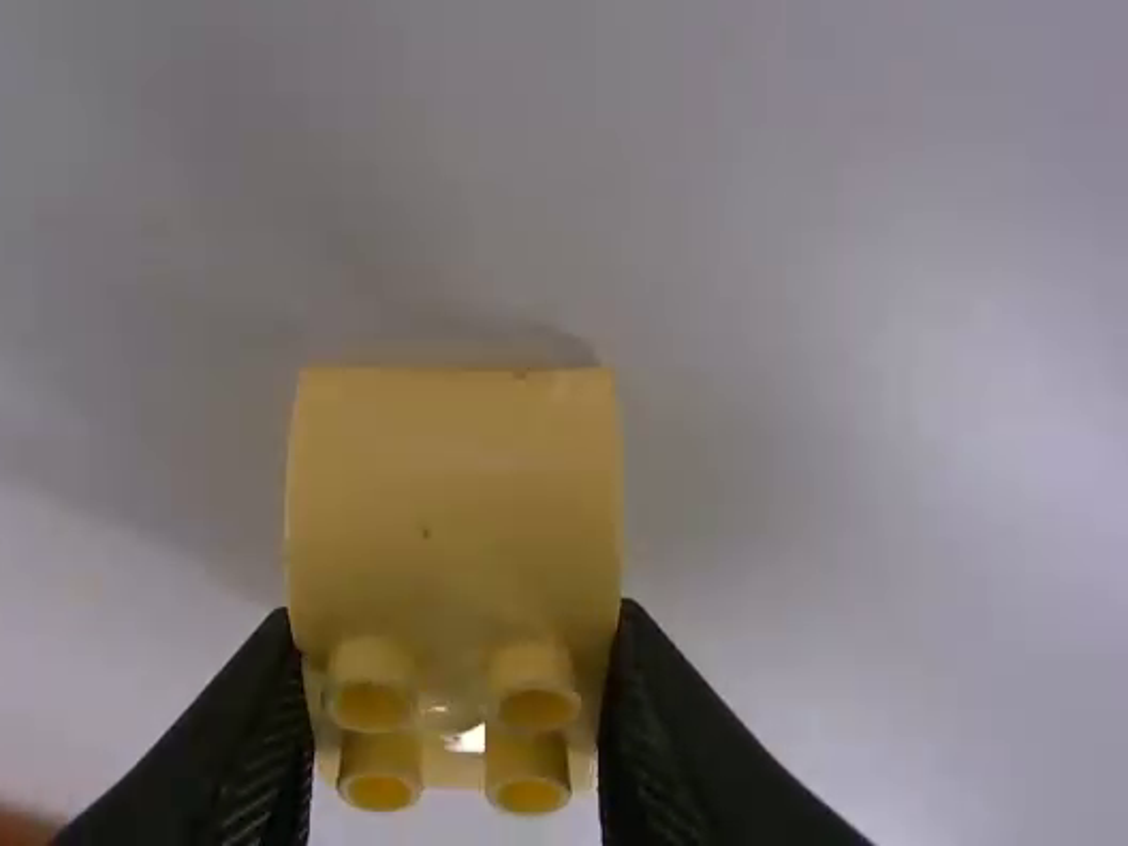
The object referred to as the yellow block is roughly 4.2 centimeters long.
The width of the yellow block is 3.0 centimeters.
